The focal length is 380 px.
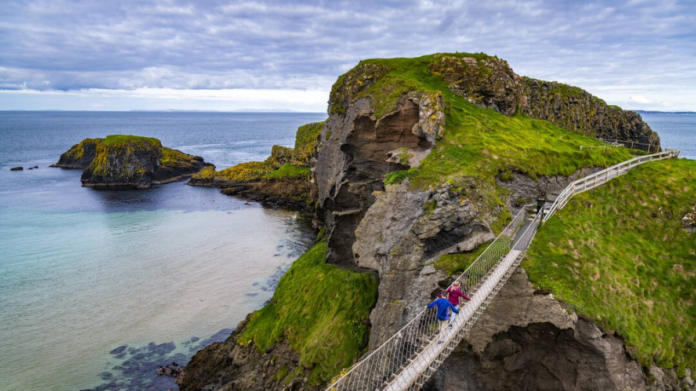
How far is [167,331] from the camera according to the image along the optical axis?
106 feet

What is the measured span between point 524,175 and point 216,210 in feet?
183

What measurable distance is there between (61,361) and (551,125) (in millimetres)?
47309

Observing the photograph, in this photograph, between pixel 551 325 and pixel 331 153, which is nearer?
pixel 551 325

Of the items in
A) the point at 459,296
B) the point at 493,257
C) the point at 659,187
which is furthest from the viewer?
the point at 659,187

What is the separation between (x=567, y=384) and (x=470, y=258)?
6600mm

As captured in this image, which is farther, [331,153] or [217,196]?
[217,196]

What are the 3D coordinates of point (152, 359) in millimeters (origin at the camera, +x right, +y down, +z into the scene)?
(-14896, 12527, 29266)

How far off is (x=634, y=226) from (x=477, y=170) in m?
9.28

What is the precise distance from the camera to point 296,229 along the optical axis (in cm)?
5788

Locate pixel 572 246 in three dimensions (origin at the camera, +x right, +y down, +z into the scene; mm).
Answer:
(11108, 2529, 19000)

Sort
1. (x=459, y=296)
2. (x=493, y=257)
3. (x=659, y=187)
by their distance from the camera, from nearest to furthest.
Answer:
1. (x=459, y=296)
2. (x=493, y=257)
3. (x=659, y=187)

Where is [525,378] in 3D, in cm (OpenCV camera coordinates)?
(804, 831, 1739)

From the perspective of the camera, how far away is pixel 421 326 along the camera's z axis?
16250 millimetres

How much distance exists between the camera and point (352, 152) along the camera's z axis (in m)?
32.7

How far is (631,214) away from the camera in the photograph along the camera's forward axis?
72.9ft

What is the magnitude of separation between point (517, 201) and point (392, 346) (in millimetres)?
12018

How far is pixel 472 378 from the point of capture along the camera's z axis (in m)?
17.0

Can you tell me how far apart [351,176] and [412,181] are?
11211 millimetres

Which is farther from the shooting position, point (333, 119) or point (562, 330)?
point (333, 119)

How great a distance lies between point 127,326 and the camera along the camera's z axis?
33.0m

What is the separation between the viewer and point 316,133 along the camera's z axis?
79.4 meters

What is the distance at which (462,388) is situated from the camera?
1695 centimetres
